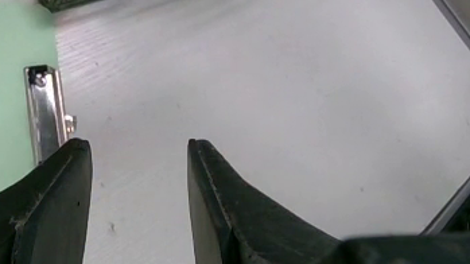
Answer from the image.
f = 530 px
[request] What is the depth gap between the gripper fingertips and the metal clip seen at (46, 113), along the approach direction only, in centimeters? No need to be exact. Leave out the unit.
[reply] 17
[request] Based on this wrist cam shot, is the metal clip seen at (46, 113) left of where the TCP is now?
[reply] yes
